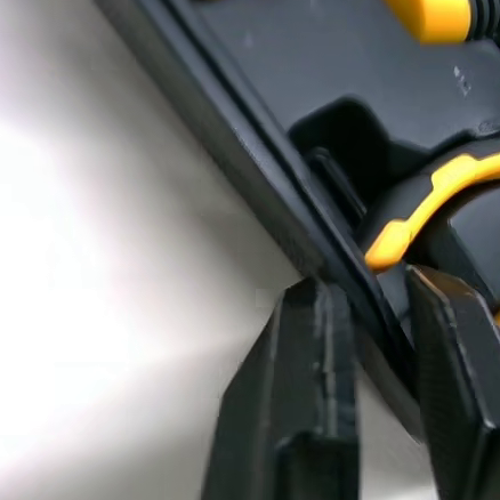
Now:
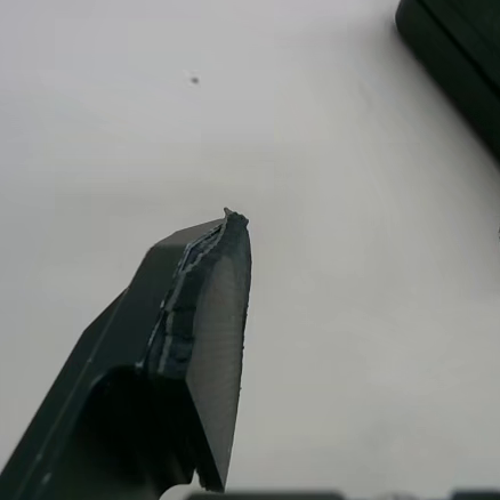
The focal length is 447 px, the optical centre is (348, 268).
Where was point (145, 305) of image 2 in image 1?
on the gripper
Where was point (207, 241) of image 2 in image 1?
on the gripper
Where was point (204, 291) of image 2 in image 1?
on the gripper
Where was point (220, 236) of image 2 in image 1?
on the gripper
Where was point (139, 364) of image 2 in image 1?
on the gripper
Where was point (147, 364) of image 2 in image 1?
on the gripper
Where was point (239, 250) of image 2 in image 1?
on the gripper
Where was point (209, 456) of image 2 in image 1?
on the gripper
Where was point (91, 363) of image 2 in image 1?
on the gripper
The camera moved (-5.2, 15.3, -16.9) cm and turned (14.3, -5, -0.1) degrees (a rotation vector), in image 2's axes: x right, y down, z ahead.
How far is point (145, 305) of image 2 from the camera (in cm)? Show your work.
Same point in image 1: it moves with the camera, so can't triangulate
Estimated depth: about 6.1 cm
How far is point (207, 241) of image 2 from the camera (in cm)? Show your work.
Same point in image 1: it moves with the camera, so can't triangulate
Estimated depth: about 7.5 cm
